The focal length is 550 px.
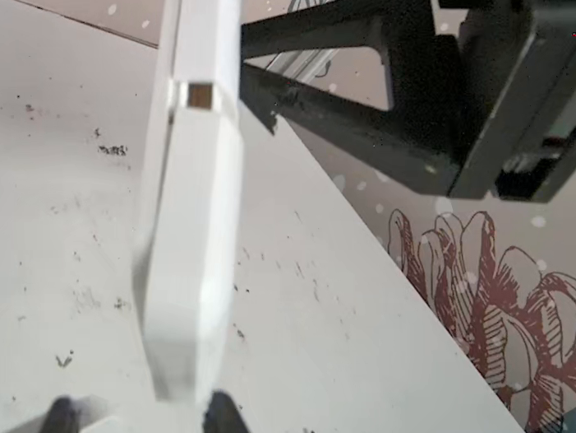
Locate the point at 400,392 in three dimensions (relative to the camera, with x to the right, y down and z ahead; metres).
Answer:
(0.068, 0.106, 0.442)

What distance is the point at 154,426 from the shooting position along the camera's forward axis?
24.7cm

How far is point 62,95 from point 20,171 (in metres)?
0.091

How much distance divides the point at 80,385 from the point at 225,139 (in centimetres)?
16.6

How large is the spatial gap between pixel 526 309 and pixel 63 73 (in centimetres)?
49.3

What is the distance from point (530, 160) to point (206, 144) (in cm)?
10.4

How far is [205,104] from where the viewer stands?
0.335ft

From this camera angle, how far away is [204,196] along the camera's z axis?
94mm

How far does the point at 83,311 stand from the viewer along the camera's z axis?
9.82 inches

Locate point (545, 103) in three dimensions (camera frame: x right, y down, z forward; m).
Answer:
(0.055, -0.025, 0.141)

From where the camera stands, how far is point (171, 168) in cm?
9.5

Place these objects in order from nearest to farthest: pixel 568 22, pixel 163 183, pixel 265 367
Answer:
pixel 163 183, pixel 568 22, pixel 265 367

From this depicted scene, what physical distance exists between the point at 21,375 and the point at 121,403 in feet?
0.152

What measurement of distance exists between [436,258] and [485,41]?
542mm

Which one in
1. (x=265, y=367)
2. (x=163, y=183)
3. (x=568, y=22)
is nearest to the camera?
(x=163, y=183)

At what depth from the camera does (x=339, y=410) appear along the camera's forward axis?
36.9 cm

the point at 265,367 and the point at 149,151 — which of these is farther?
the point at 265,367

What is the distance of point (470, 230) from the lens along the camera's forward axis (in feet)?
2.161

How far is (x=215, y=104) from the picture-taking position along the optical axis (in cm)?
10.2

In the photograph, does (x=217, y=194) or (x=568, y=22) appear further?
(x=568, y=22)

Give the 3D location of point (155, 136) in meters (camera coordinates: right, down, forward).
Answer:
(-0.024, -0.013, 0.098)

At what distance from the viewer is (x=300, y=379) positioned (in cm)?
35.5
